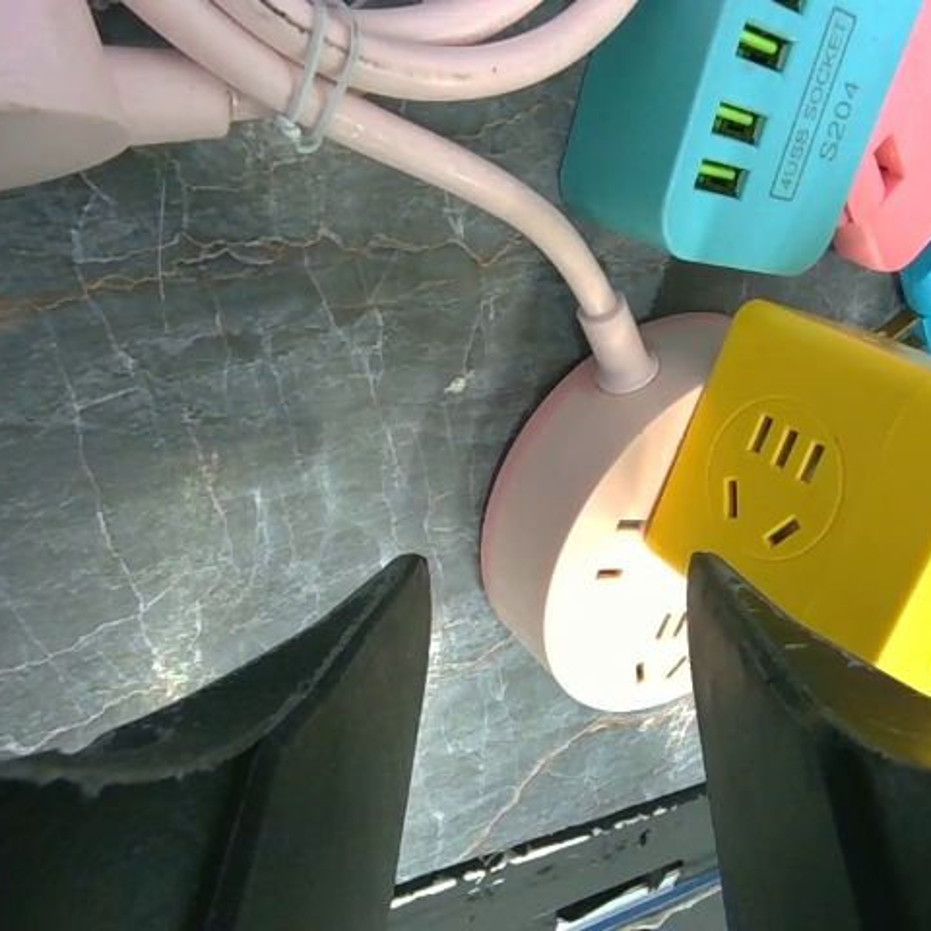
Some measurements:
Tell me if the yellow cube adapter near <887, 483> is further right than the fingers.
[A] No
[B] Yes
B
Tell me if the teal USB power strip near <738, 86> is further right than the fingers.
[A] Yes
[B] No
A
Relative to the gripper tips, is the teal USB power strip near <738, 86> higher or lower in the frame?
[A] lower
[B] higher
B
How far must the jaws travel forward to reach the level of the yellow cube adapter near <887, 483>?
0.6 cm
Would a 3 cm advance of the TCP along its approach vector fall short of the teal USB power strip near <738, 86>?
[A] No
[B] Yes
B
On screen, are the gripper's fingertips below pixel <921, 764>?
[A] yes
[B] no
B
